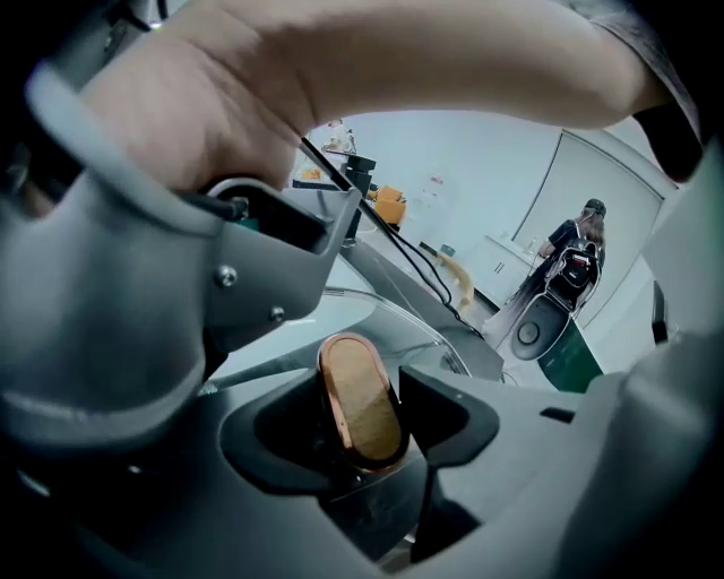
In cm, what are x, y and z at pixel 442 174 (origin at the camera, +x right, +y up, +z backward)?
(121.9, 165.4, -210.4)

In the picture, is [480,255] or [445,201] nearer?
[480,255]

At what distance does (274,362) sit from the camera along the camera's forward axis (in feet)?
0.477

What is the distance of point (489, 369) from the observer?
7.80 inches

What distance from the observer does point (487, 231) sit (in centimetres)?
205.0

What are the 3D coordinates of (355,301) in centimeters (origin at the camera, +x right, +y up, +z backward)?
(-0.6, -2.1, -23.4)

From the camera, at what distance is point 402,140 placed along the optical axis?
264.0 centimetres

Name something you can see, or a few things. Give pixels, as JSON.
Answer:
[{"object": "knob", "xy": [360, 397]}]

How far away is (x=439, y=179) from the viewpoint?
212.5 centimetres

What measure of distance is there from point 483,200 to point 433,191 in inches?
29.22

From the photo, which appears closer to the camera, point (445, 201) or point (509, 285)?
point (509, 285)

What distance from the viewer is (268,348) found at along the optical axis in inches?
6.01

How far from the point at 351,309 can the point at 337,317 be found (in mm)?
24

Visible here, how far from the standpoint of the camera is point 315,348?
16.9 cm

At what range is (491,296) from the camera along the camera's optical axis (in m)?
1.809

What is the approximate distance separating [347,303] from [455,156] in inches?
123.86

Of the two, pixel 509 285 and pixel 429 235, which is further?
pixel 429 235

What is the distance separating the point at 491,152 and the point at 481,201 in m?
0.778
